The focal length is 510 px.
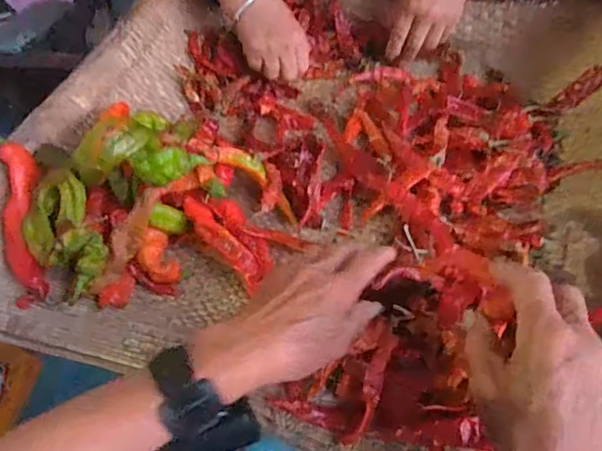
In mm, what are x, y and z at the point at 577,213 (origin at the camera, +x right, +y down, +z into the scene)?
(268, -11, 499)

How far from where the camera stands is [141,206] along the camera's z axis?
0.464 m

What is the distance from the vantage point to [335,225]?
0.529 m

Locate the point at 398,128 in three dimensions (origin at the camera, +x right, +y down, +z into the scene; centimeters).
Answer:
(11.0, -10.9, 57.2)

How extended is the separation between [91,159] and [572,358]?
1.266 ft

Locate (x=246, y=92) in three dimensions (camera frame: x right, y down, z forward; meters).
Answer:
(-0.070, -0.170, 0.648)

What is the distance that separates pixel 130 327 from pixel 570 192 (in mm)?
447

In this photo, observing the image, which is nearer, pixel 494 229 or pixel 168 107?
pixel 494 229

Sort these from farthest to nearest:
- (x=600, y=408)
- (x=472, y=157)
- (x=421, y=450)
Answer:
(x=472, y=157) > (x=421, y=450) > (x=600, y=408)

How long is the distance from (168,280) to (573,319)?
0.337 m

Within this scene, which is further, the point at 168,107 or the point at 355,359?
the point at 168,107

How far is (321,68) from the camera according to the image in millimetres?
691

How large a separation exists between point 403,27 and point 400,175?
8.68 inches

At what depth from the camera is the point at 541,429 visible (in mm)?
262

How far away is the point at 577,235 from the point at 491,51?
1.101ft

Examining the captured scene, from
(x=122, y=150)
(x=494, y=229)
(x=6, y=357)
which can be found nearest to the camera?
(x=122, y=150)

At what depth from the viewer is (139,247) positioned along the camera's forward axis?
1.552ft

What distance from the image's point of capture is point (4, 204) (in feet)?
1.592

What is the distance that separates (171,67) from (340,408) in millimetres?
471

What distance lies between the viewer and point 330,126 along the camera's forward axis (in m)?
0.606

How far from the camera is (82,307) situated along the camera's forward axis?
1.532ft

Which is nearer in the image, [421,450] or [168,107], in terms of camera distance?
[421,450]

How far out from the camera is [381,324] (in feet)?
1.343
